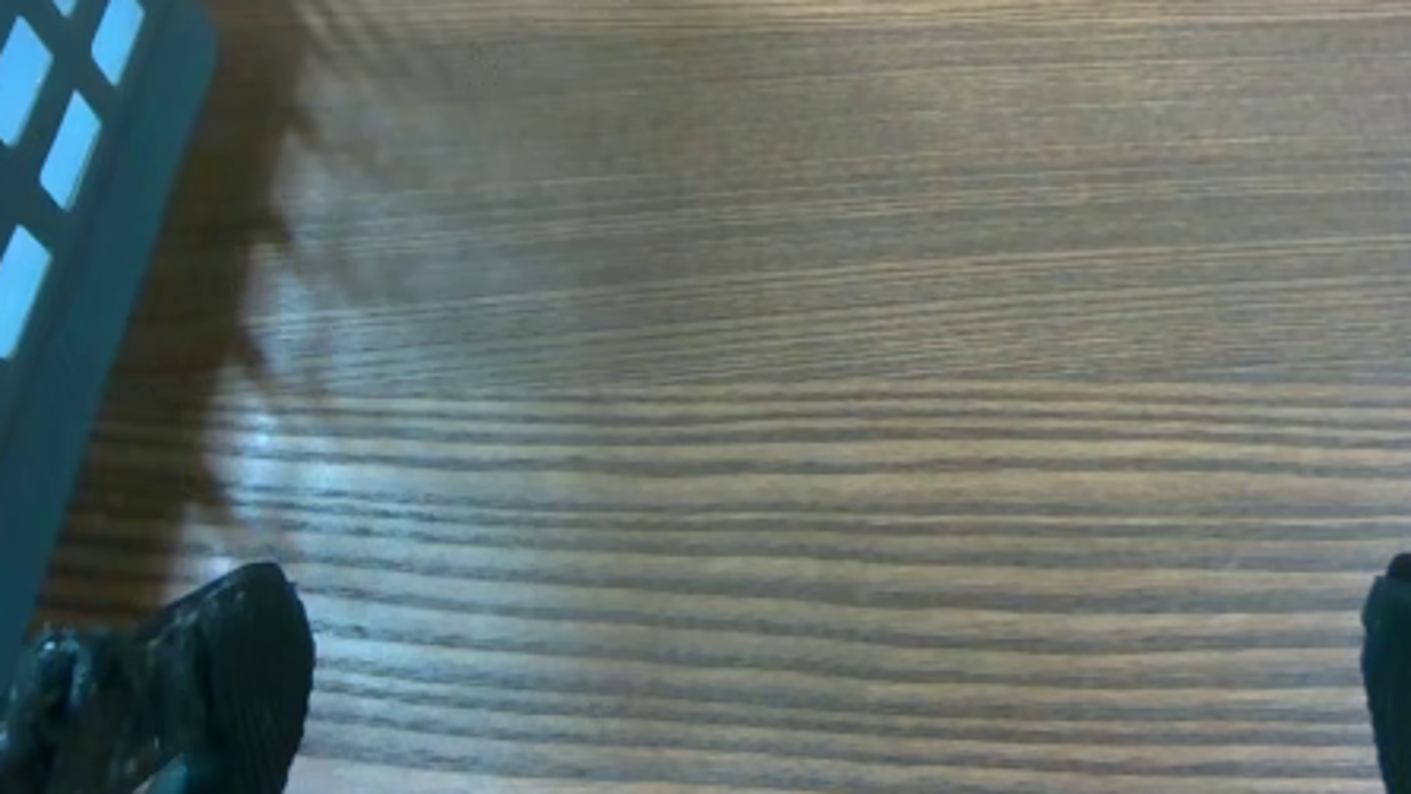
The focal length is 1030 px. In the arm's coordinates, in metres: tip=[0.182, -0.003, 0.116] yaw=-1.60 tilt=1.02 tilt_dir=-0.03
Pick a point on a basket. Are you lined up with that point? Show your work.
Basket: at (20, 33)
Spot straight below the gripper: (838, 767)
Error right in the image ≈ -0.170 m
Error up in the image ≈ 0.127 m
Image right, in the arm's axes = (cos(yaw), sin(yaw)) = (cos(-1.60), sin(-1.60)) = (-0.029, -1.000)
Image up, in the arm's axes = (-sin(yaw), cos(yaw)) = (1.000, -0.029)
Move = error right × image right + error up × image up = -0.170 × (-0.029, -1.000) + 0.127 × (1.000, -0.029) = (0.132, 0.166) m
New position = tip + move = (0.182, -0.003) + (0.132, 0.166) = (0.314, 0.163) m
Length of the move = √(0.132² + 0.166²) = 0.212 m
Lined up (within 0.02 m)? 0.212 ≥ 0.02, so no
